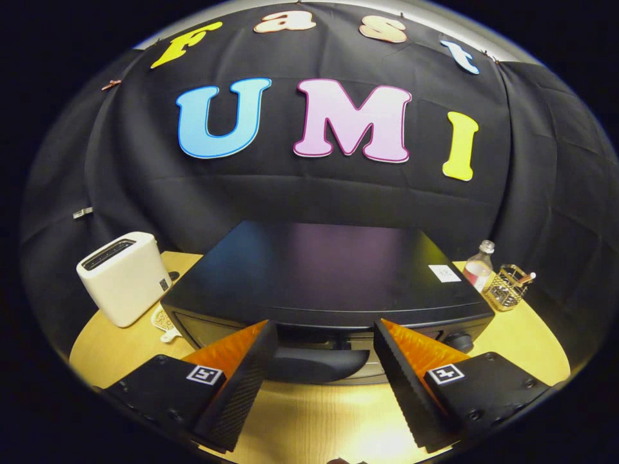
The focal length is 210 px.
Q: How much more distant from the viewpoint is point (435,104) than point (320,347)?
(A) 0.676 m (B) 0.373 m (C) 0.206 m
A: (B)
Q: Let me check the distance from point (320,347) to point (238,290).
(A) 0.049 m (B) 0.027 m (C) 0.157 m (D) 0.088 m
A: (D)
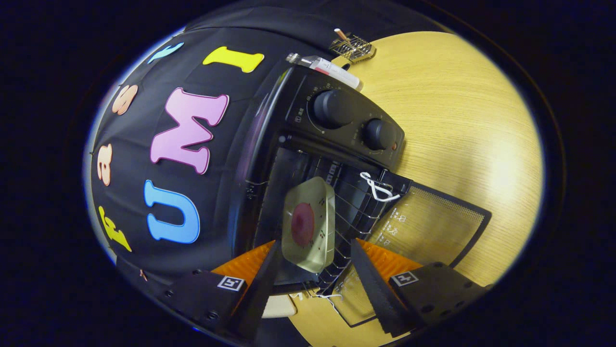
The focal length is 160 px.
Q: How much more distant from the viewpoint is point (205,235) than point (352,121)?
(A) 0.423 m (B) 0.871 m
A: (A)
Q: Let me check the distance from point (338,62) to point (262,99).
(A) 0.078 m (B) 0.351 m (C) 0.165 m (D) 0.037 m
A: (B)
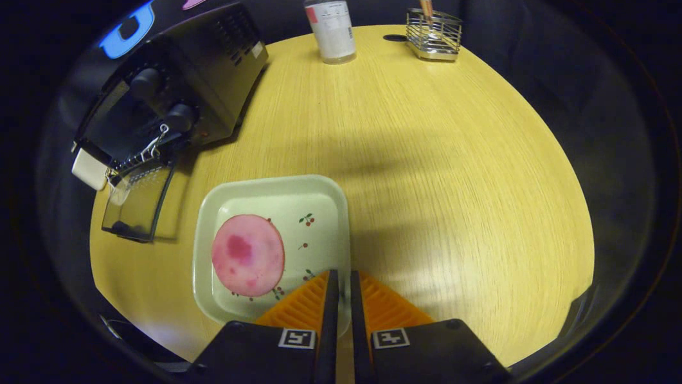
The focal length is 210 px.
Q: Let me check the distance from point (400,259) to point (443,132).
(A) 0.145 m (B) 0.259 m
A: (A)
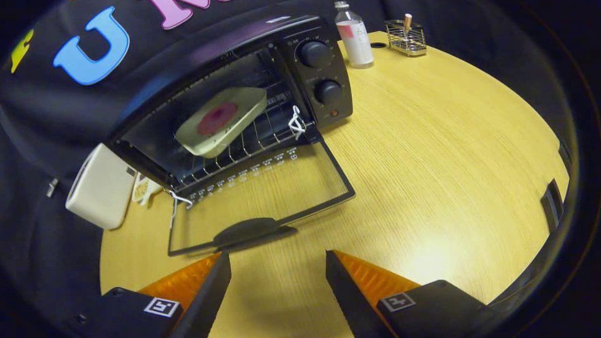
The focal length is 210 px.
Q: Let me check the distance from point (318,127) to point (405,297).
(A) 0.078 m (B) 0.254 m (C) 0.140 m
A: (B)
